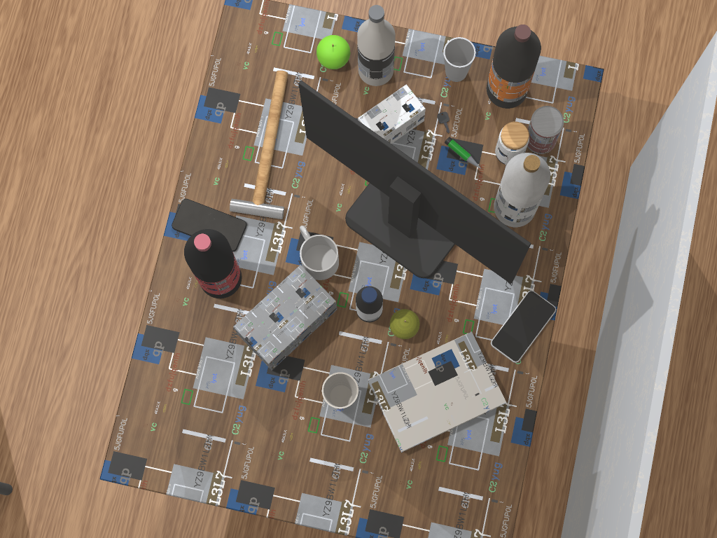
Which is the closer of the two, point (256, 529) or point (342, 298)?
point (342, 298)

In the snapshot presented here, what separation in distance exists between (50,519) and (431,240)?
1234 millimetres

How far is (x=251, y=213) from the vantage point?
2812 mm

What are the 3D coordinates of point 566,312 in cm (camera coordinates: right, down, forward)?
(52.3, 10.8, 341.7)

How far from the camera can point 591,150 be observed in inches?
138.15

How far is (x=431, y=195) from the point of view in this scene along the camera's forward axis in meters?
2.518

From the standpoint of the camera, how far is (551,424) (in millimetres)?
3356

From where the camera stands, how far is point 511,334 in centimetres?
276.2

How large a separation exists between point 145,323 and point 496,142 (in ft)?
2.700

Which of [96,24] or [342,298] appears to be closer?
[342,298]

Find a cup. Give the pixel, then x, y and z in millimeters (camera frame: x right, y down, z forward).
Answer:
(339, 390), at (-37, 245, 2745)

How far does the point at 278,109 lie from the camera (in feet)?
9.372

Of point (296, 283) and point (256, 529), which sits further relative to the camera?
point (256, 529)

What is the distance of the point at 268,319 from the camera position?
8.832 ft

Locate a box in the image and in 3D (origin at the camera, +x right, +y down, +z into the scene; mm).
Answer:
(286,317), at (-143, 96, 2693)

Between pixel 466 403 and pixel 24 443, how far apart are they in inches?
48.45

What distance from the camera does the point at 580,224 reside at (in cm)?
346.7

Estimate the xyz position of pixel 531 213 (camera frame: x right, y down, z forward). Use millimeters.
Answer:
(347, -112, 2733)

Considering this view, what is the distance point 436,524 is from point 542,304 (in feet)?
1.617
